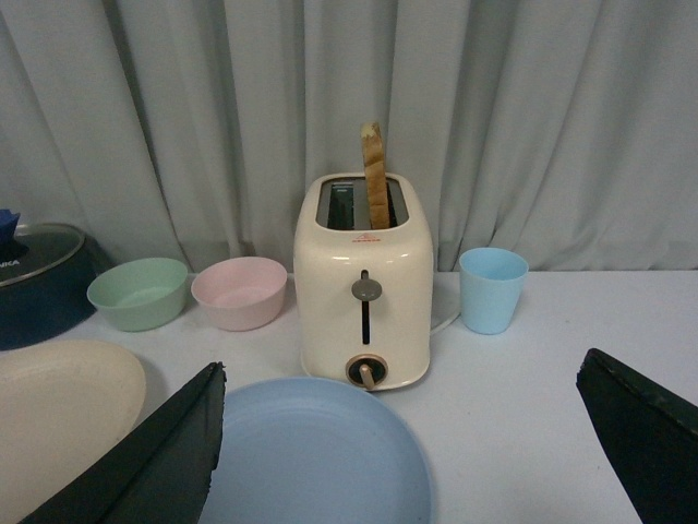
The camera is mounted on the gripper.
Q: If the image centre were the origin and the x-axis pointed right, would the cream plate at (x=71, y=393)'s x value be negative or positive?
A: negative
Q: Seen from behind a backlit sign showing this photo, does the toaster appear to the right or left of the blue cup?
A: right
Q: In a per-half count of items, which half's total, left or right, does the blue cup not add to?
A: left
